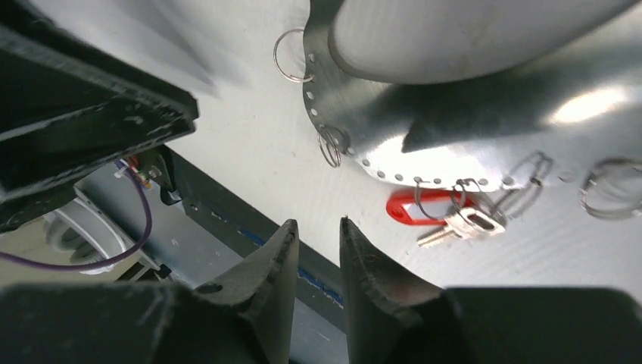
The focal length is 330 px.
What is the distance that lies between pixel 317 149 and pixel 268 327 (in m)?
0.138

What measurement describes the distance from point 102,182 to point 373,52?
1.919 ft

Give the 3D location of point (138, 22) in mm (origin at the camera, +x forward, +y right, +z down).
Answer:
(209, -118, -105)

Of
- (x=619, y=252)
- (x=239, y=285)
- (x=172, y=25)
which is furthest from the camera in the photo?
(x=172, y=25)

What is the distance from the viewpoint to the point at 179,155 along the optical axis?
0.304 meters

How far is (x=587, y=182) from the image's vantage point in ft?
0.389

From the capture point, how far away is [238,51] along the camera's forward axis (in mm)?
176

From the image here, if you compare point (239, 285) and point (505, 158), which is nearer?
point (239, 285)

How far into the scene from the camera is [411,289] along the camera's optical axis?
70mm

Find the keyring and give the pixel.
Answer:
(441, 205)

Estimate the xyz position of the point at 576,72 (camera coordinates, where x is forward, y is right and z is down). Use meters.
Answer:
(0.100, 0.079, -0.035)

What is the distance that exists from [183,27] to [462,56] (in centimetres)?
15.6

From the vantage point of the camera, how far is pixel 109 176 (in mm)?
510

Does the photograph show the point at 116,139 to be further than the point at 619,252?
Yes

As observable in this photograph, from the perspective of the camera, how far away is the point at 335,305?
327mm

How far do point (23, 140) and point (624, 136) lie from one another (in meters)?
0.225

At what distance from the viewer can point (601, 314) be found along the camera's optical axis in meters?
0.031

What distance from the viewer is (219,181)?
292 mm
